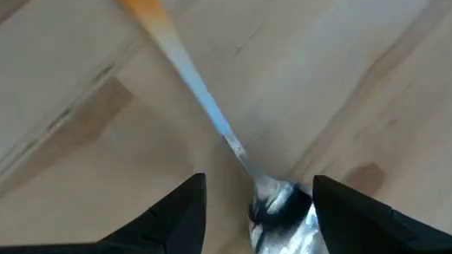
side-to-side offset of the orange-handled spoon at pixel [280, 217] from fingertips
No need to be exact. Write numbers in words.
Right by six millimetres
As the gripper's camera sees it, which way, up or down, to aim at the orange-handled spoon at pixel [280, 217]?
Down
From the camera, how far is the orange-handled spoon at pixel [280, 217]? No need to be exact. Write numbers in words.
One hundred seventeen millimetres
